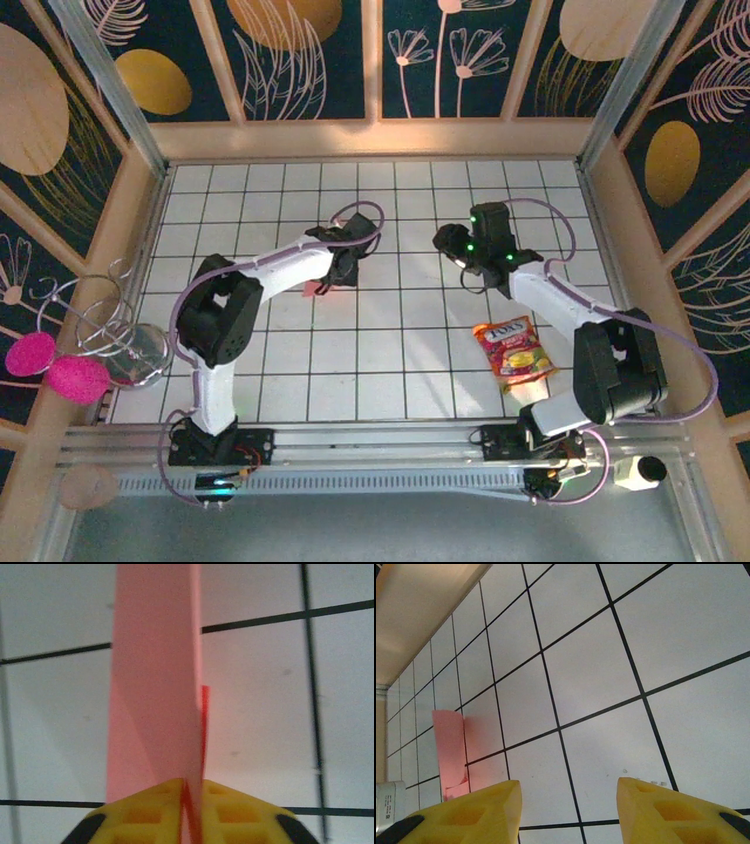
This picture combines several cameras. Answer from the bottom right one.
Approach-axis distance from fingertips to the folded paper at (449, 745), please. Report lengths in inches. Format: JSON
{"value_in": 9.1}
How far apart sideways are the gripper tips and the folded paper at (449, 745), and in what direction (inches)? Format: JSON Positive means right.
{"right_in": -7.2}
